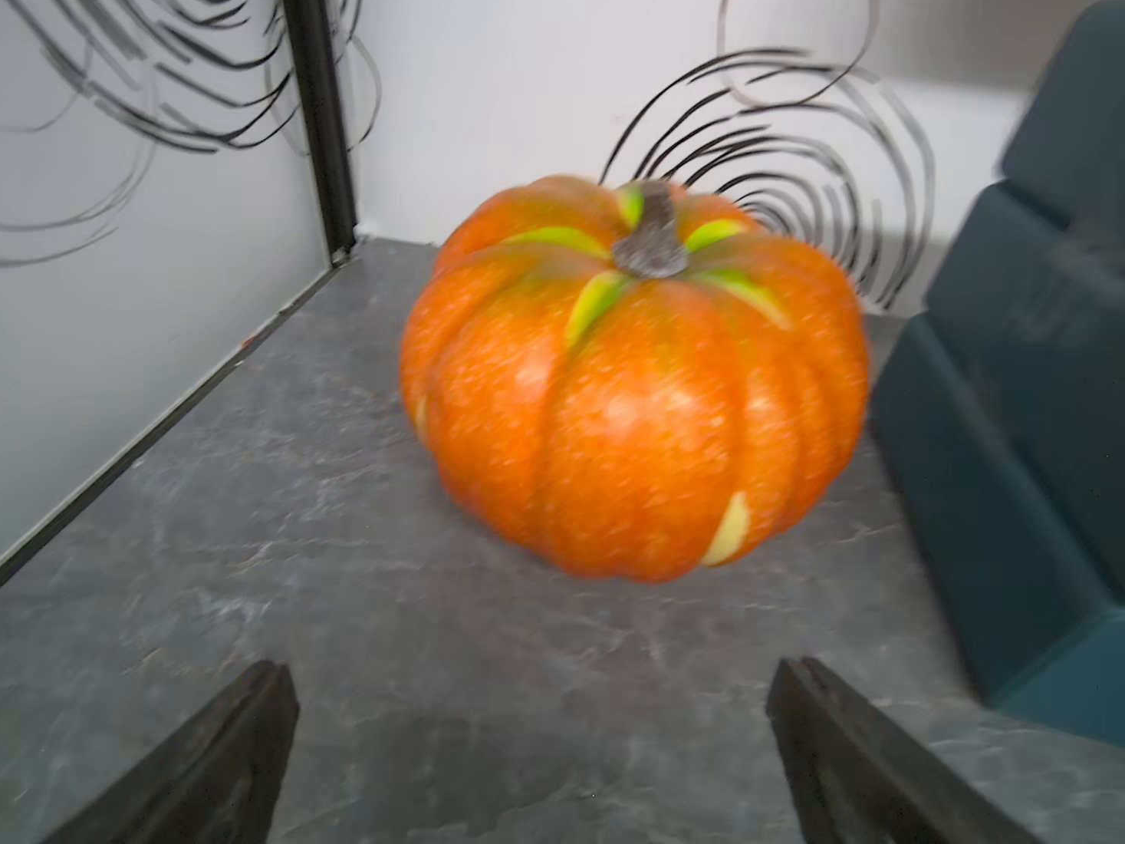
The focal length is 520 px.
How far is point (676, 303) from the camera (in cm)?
19.9
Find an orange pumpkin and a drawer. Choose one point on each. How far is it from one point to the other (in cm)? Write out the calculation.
Orange pumpkin: at (629, 393), depth: about 18.1 cm
Drawer: at (1113, 401), depth: about 18.2 cm
Offset in the image plane: about 17.2 cm
Depth offset = 18.2 - 18.1 = 0.1 cm
Straight-line distance = sqrt(offset in the image plane^2 + depth offset^2) = sqrt(17.2^2 + 0.1^2) = 17.2 cm
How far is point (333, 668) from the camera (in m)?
0.216
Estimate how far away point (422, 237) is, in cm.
58.3
